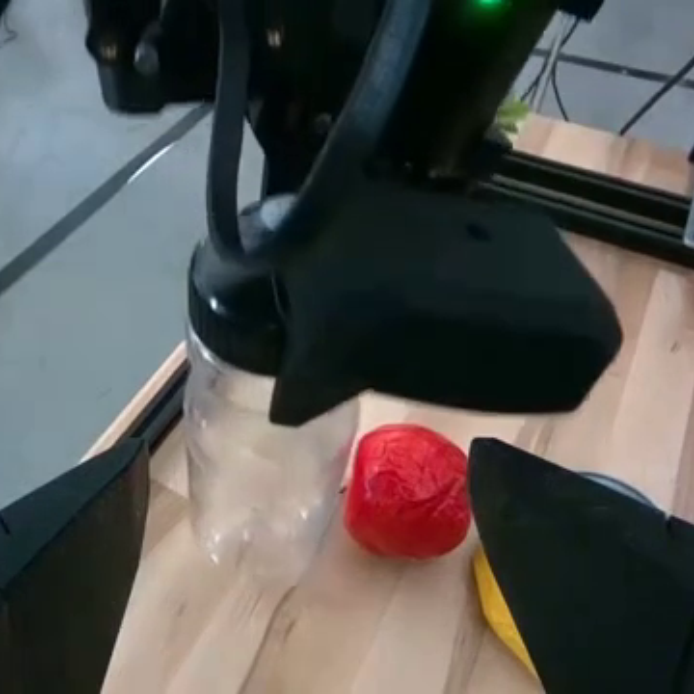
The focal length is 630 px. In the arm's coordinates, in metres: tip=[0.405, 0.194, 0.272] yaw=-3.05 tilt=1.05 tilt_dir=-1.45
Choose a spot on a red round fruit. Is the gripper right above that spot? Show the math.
Red round fruit: pixel (407, 500)
Where the gripper would land: below the picture
Offset right in the picture ~ 0.061 m
Offset up in the picture ~ 0.102 m
Picture right, in the arm's axes = (cos(yaw), sin(yaw)) = (cos(-3.05), sin(-3.05)) = (-0.996, -0.091)
Picture up, in the arm's axes = (-sin(yaw), cos(yaw)) = (0.091, -0.996)
Move = offset right * picture right + offset up * picture up = 0.061 * (-0.996, -0.091) + 0.102 * (0.091, -0.996) = (-0.051, -0.107) m
New position = tip + move = (0.405, 0.194) + (-0.051, -0.107) = (0.354, 0.087) m
Distance to move = sqrt((-0.051)**2 + (-0.107)**2) = 0.119 m
Lined up (within 0.02 m)? 0.119 >= 0.02, so no
